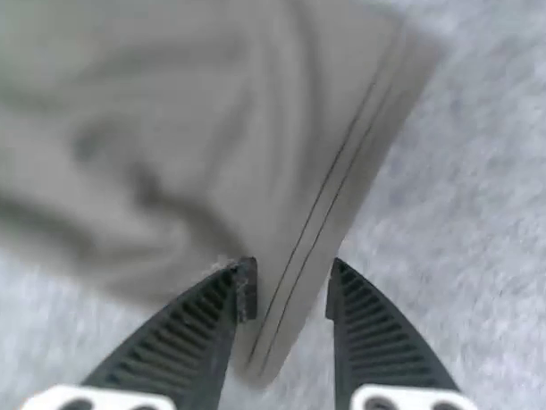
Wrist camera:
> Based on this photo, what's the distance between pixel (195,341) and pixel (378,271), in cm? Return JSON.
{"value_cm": 12.6}
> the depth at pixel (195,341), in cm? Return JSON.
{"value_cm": 9.4}
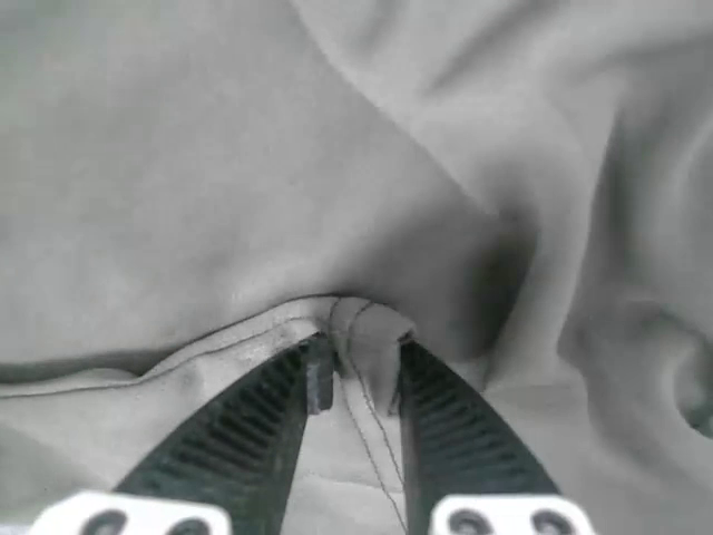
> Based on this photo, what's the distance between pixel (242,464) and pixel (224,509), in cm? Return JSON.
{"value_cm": 1.0}
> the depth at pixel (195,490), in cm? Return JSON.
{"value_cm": 7.9}
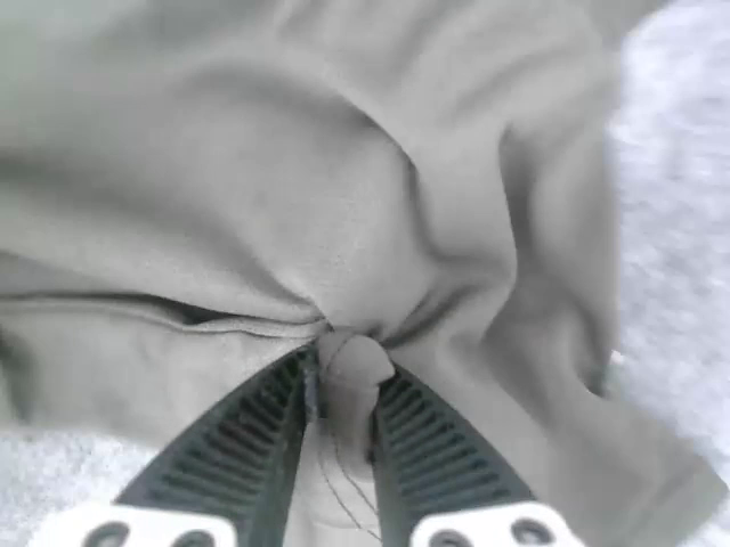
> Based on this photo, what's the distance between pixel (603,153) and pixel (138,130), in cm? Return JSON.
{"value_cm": 13.2}
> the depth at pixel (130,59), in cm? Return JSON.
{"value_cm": 13.6}
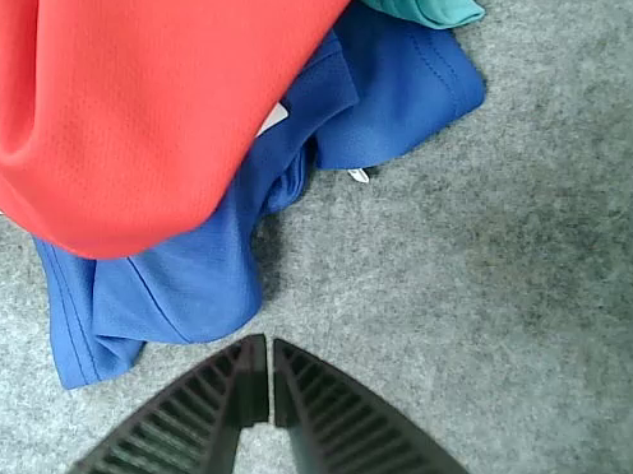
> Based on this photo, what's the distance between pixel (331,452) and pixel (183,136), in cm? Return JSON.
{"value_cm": 8.3}
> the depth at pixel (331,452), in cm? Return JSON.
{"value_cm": 9.2}
